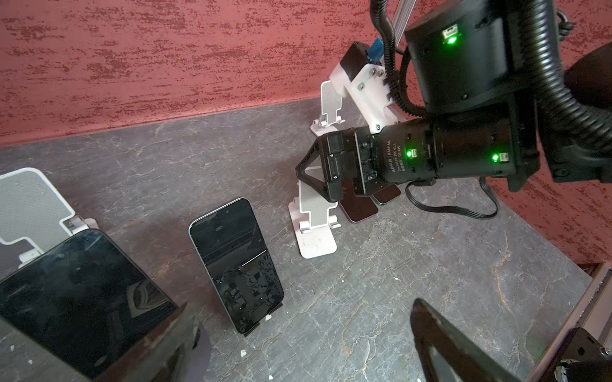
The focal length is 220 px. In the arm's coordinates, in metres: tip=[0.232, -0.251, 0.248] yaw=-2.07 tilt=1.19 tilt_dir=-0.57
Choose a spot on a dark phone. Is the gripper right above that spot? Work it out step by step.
Dark phone: pixel (81, 300)
Spot straight below the gripper: (274, 361)
Error right in the image ≈ -0.163 m
Error up in the image ≈ 0.027 m
Image right, in the arm's axes = (cos(yaw), sin(yaw)) = (cos(-2.07), sin(-2.07)) = (-0.479, -0.878)
Image up, in the arm's axes = (-sin(yaw), cos(yaw)) = (0.878, -0.479)
Move = error right × image right + error up × image up = -0.163 × (-0.479, -0.878) + 0.027 × (0.878, -0.479) = (0.102, 0.130) m
Target = tip + move = (0.232, -0.251) + (0.102, 0.130) = (0.334, -0.121) m
Distance to move = √(0.102² + 0.130²) = 0.165 m
Lined up (within 0.02 m)? 0.165 ≥ 0.02, so no
